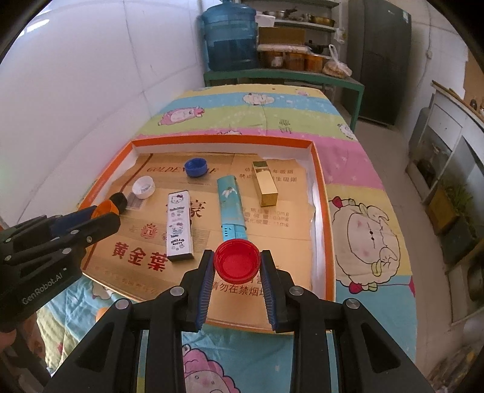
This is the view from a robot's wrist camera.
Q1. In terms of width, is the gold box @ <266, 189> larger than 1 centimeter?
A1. Yes.

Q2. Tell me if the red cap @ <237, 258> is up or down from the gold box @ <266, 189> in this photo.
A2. Down.

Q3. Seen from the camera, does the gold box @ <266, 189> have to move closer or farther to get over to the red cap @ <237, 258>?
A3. Closer.

